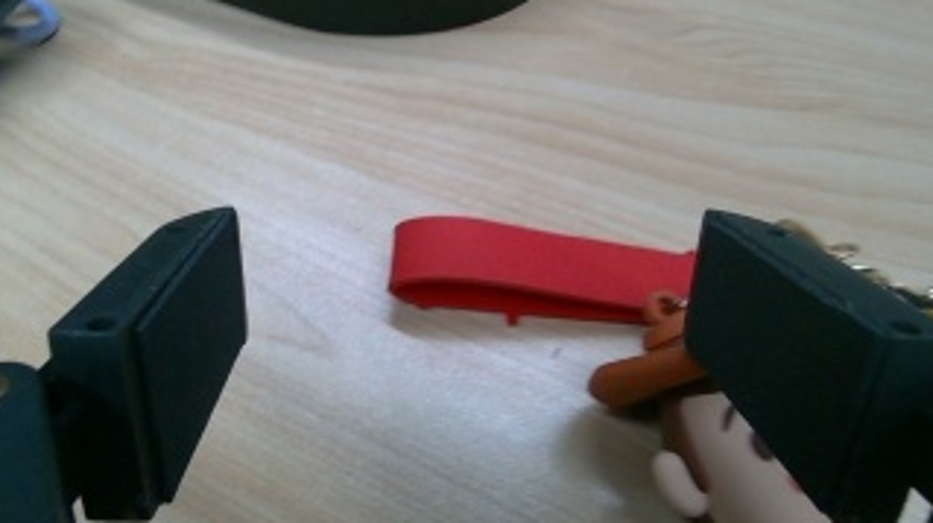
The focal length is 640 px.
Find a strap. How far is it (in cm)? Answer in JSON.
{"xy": [542, 270], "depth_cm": 13.9}
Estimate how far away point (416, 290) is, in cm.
14.8
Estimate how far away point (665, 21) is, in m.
0.216
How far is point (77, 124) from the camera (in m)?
0.183
